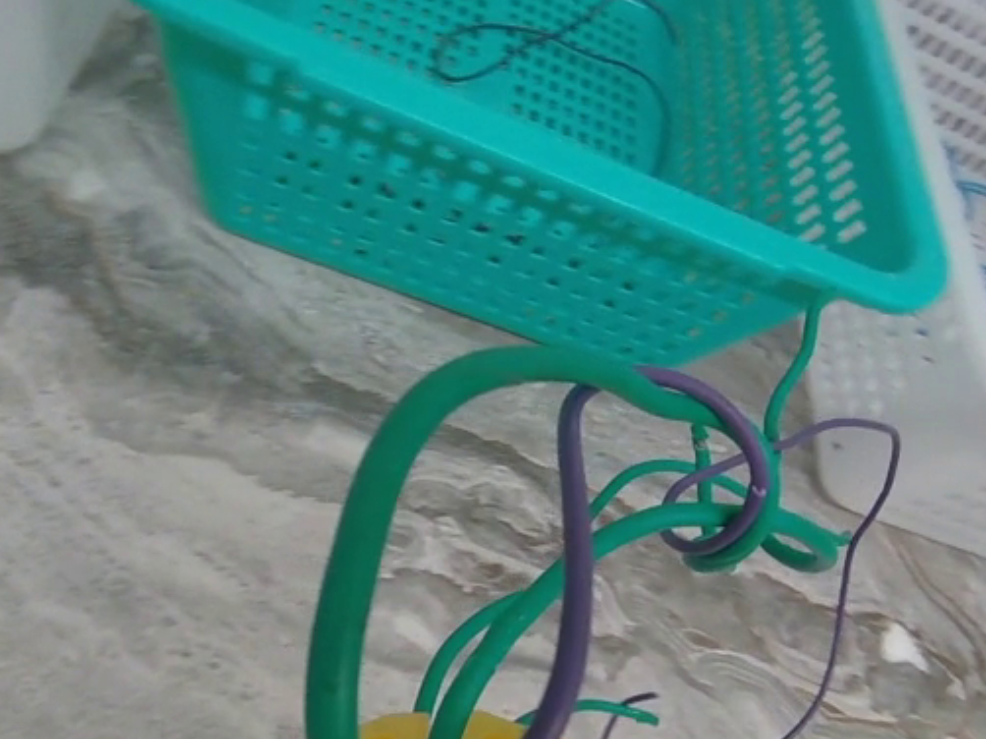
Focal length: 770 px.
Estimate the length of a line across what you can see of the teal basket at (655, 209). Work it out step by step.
Physical size ≈ 23.9 cm
Edges: (199, 178), (922, 178)
Apparent size = 922 − 199 = 723 px
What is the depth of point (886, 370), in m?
0.28
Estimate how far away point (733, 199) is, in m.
0.33
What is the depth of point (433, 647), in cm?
23.6
